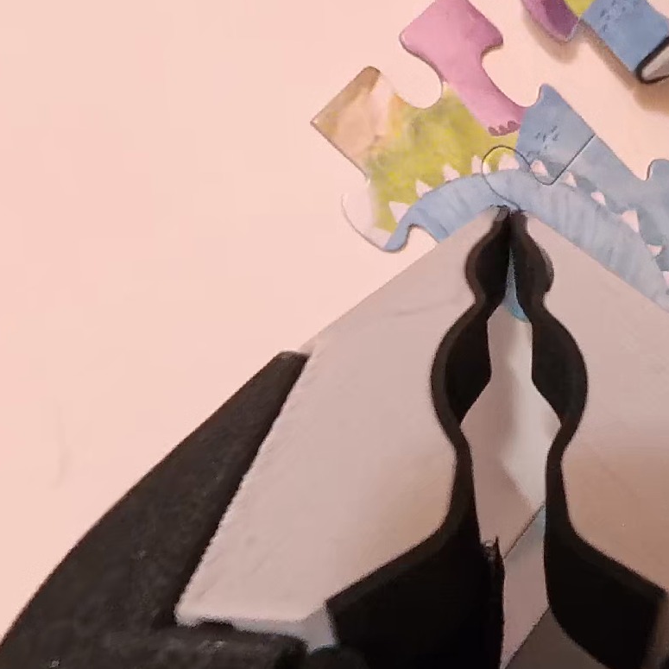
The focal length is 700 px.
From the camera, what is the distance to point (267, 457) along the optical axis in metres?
0.085

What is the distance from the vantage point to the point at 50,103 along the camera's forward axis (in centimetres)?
14.8

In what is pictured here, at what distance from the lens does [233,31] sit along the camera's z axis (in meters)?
0.149

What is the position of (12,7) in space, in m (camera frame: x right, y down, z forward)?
(-0.057, -0.062, 0.147)

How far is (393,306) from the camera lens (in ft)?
0.346

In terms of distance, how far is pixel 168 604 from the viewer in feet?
0.238

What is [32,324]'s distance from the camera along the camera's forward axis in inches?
5.85

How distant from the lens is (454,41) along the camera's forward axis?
152 mm

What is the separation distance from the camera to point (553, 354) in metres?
0.101

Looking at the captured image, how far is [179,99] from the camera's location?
5.87 inches
